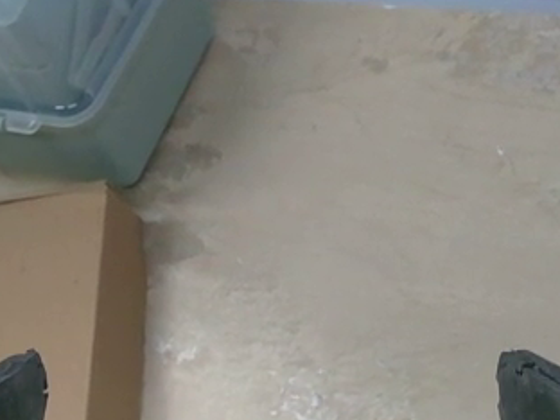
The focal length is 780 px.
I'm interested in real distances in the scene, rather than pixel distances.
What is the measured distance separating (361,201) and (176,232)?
0.145 metres

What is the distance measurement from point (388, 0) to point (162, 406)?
0.398m

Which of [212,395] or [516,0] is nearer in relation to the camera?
[212,395]

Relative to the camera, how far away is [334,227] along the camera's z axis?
573 millimetres

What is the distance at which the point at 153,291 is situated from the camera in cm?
58.0

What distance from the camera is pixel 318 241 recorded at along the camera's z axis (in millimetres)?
570

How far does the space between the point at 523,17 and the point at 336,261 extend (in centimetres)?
26.6

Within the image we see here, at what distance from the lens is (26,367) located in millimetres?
132

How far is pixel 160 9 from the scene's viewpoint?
0.595m

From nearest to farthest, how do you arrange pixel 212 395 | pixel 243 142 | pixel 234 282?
pixel 212 395 < pixel 234 282 < pixel 243 142

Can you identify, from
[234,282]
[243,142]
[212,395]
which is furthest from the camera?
[243,142]

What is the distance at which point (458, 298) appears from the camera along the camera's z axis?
51.9 centimetres

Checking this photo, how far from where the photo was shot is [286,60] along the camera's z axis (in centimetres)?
68.0

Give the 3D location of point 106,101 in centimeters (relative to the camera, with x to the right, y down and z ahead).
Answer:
(-12.1, -7.6, 54.4)

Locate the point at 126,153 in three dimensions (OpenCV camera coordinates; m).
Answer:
(-0.119, -0.044, 0.603)

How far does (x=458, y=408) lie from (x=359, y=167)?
0.655ft

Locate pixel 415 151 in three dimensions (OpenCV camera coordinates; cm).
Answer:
(10.3, -4.5, 59.3)

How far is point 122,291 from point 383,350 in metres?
0.184

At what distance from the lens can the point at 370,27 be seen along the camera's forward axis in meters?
0.675

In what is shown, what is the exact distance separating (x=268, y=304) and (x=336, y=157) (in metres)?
0.132

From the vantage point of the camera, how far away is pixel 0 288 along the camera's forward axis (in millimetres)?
537

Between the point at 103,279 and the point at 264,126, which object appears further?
the point at 264,126

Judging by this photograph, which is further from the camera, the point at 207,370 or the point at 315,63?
the point at 315,63
